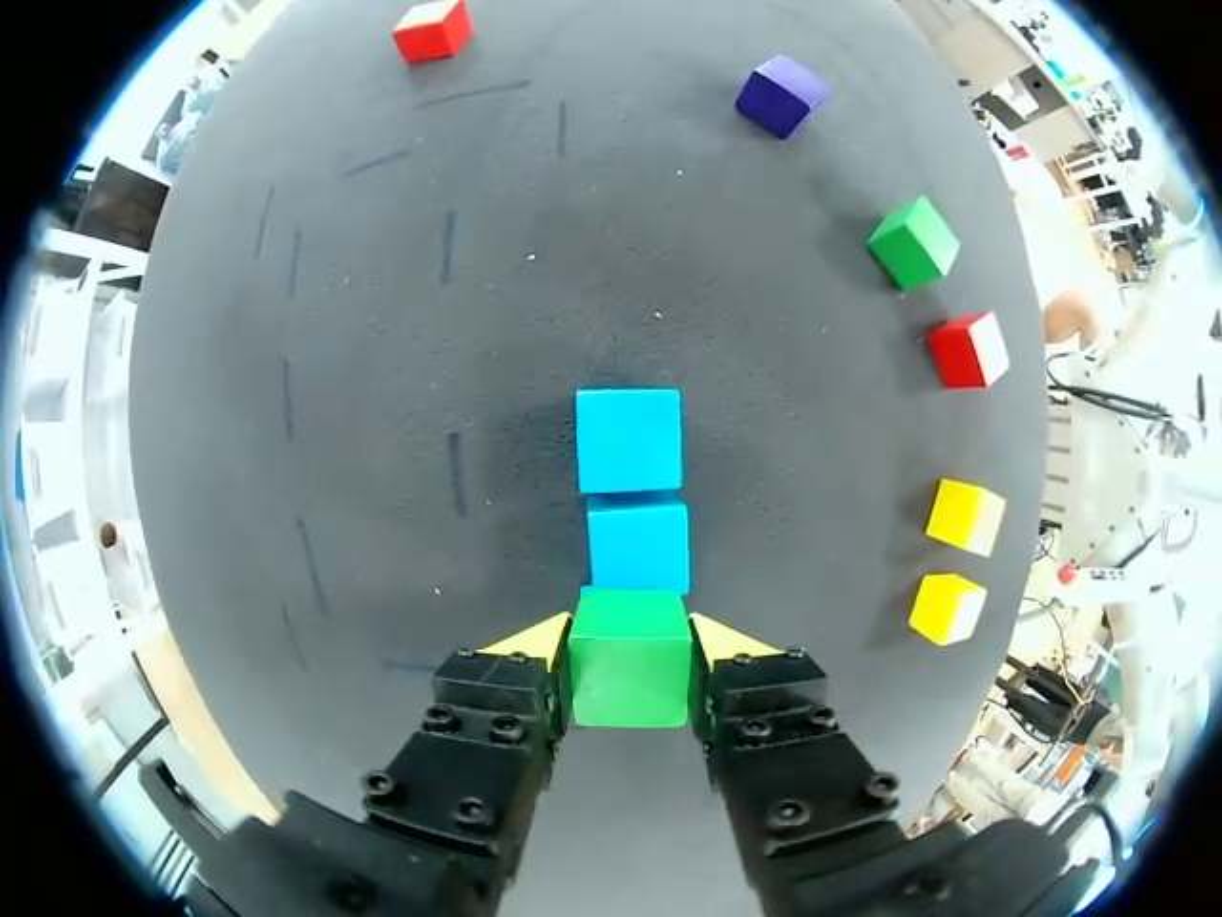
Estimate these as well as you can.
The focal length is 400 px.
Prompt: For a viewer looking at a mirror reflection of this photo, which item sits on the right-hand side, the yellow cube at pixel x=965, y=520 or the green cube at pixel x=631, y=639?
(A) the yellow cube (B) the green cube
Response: (B) the green cube

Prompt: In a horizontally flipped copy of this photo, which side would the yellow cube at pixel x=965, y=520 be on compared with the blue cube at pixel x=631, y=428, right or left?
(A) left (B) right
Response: (A) left

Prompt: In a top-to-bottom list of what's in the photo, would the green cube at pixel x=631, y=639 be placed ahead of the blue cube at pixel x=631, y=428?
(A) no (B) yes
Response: (A) no

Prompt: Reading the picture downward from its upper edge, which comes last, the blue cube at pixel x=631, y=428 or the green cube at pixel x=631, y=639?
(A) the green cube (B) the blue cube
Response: (A) the green cube

